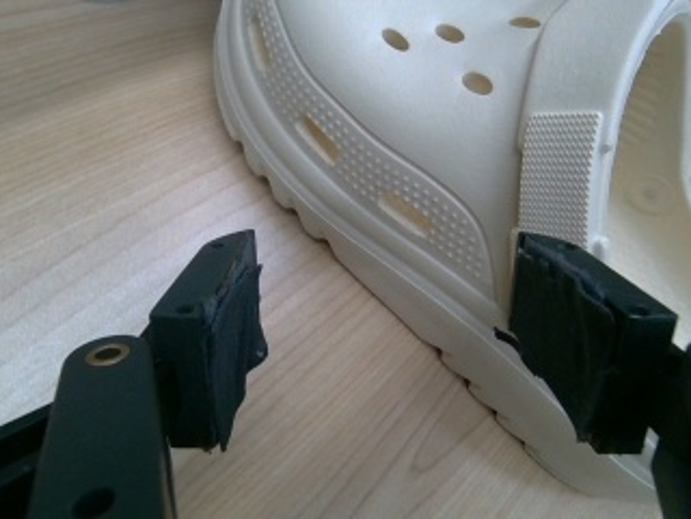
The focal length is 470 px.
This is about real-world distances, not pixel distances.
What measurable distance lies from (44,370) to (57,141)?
0.248 feet

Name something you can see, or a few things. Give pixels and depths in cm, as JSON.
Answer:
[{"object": "cream clog", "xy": [443, 120], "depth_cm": 13.0}, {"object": "smooth pale wood-grain table", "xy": [44, 163], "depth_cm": 15.1}]

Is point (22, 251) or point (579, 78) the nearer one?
point (579, 78)

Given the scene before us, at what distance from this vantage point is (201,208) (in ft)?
0.539

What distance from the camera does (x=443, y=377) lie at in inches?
6.87

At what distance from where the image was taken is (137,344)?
71mm

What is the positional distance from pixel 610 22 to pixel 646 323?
8.2 centimetres

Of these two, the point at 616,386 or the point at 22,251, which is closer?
the point at 616,386

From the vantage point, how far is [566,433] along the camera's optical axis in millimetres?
148

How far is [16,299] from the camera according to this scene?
13.5cm

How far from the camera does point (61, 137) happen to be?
0.155 meters

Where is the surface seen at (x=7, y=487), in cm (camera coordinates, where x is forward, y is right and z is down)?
(5.9, -4.4, 2.9)

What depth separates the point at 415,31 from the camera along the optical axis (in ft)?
0.453

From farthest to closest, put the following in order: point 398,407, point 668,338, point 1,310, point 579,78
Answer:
1. point 398,407
2. point 1,310
3. point 579,78
4. point 668,338

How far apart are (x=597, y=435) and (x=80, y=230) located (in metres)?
0.149

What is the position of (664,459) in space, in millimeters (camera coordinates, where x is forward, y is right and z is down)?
(70, 48, 30)

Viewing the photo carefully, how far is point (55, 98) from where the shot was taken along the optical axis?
0.159m

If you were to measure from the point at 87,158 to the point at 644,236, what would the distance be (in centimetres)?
20.2
